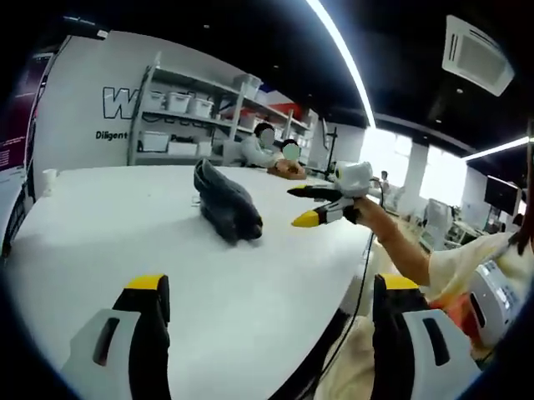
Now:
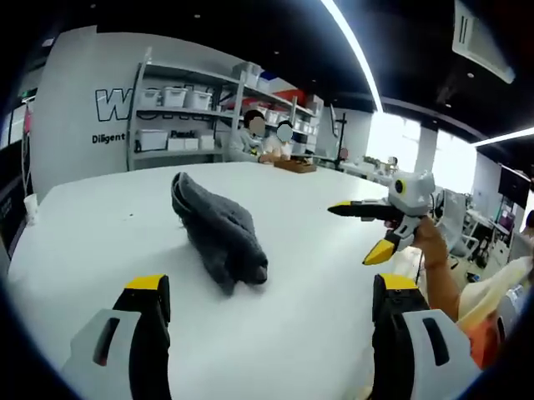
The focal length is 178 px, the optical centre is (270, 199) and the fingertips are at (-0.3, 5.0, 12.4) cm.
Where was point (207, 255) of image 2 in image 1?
[218, 214]
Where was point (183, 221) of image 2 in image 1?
[201, 194]
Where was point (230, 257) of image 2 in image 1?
[237, 216]
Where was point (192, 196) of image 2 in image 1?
[211, 175]
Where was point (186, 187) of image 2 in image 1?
[208, 168]
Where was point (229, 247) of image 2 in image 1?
[236, 208]
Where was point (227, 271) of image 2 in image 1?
[234, 224]
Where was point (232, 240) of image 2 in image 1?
[238, 203]
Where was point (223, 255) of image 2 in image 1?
[231, 213]
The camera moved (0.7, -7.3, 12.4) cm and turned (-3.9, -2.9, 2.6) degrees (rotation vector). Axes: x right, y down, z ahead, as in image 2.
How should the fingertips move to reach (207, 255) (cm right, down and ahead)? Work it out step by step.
Same point in image 1: (218, 214)
Lens distortion: too large to triangulate
Depth ≈ 25.2 cm
Right of the camera ≈ -9.7 cm
Down from the camera ≈ 8.6 cm
Offset = (right, down, depth) - fingertips = (-9.7, 8.6, 25.2) - (-0.3, 5.0, 12.4) = (-9.4, 3.6, 12.8) cm
Between the fingers? no
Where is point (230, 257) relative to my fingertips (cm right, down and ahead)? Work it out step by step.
Same point in image 1: (237, 216)
Lens distortion: small
Corrected for the turn = (237, 216) rotated by (3.9, 2.9, -2.6) degrees = (247, 205)
Disparity in y = 205 - 257 = -52 px
Pixels from centre = 205 - 199 = 6 px
Depth = (focal length × move down - pixels from centre × move ahead) / disparity = (178 × (-7.3) - 6 × 12.4) / (-52) = (-1299.4 - 74.4) / (-52) = -1373.8 / (-52) = 26.4 cm
Right of the camera ≈ -6.2 cm
Down from the camera ≈ 9.2 cm
Offset = (right, down, depth) - fingertips = (-6.2, 9.2, 26.4) - (-0.3, 5.0, 12.4) = (-5.9, 4.2, 14.0) cm
Between the fingers? no
